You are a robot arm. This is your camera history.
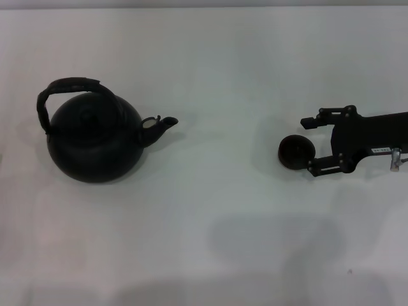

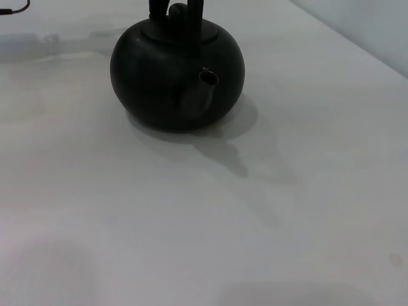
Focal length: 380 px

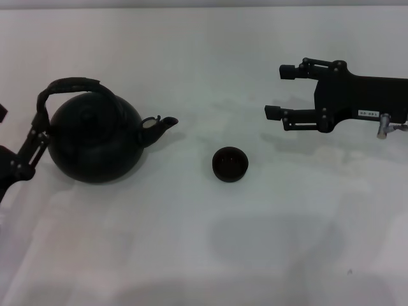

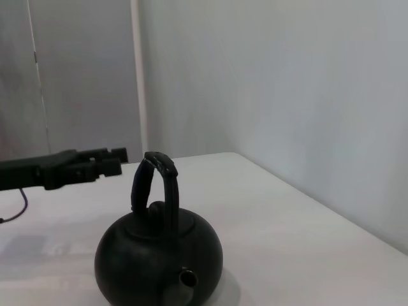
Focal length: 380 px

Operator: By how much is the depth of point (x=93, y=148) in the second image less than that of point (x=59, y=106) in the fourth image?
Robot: 94.2cm
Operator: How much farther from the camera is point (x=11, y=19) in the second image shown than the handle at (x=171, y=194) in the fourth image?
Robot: 22.2cm
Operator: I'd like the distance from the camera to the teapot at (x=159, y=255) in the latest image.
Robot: Around 34.7cm
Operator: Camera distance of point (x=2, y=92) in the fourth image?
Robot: Around 122.1cm
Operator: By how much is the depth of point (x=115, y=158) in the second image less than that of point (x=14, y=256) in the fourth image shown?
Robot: 14.8cm
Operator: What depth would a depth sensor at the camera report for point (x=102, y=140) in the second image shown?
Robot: Around 35.1cm
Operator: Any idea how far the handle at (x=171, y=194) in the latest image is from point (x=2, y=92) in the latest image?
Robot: Around 109.2cm
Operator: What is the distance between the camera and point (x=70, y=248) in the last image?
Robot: Around 49.6cm
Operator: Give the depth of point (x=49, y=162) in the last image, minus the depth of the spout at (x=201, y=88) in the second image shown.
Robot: 14.2cm
